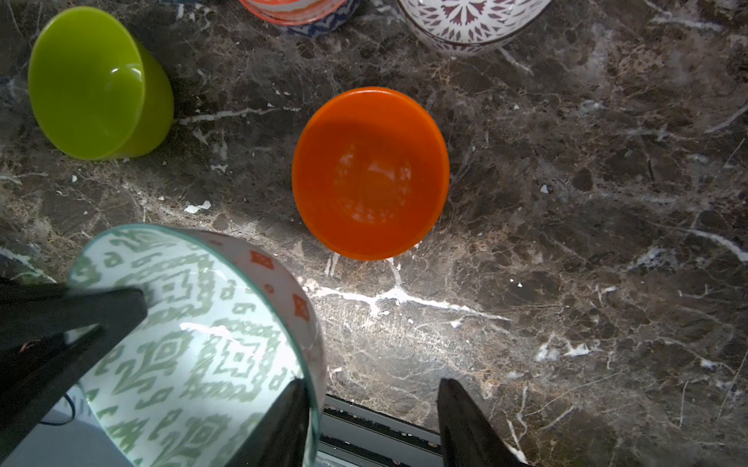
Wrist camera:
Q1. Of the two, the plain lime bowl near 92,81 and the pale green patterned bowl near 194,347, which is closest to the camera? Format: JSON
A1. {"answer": "pale green patterned bowl"}

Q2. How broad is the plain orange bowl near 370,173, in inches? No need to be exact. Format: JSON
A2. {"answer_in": 4}

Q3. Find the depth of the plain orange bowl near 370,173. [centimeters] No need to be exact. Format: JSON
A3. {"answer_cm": 22}

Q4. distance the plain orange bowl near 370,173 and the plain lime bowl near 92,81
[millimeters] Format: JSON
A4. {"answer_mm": 280}

